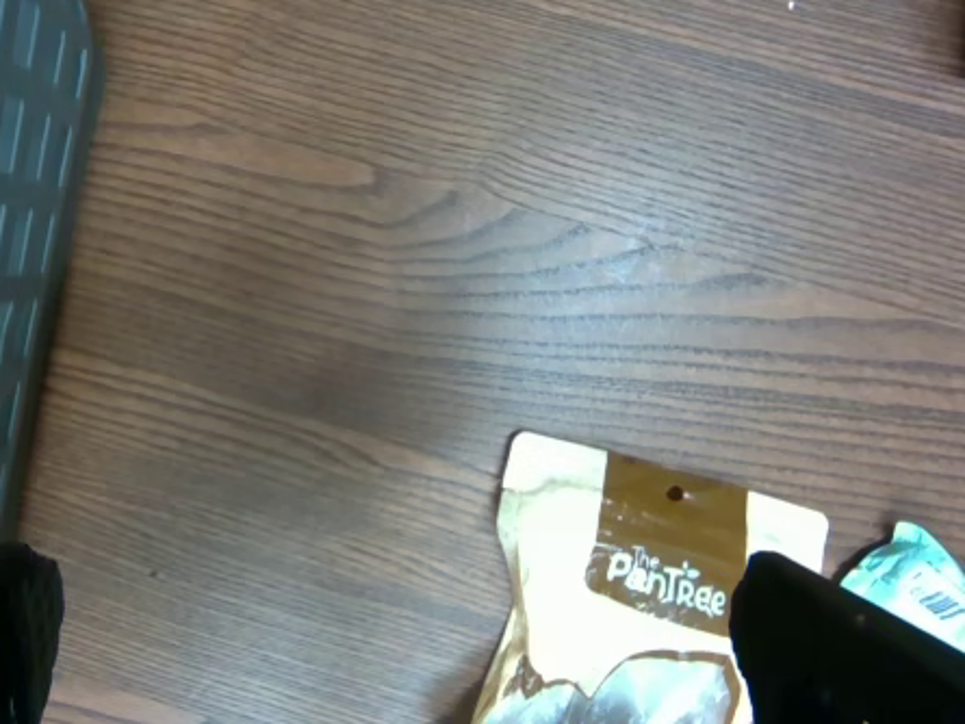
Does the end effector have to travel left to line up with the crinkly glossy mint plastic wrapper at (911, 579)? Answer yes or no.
No
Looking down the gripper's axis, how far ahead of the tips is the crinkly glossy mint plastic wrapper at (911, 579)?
6.6in
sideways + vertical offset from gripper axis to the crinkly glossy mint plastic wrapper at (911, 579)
Right by 9.5in; down by 6.7in
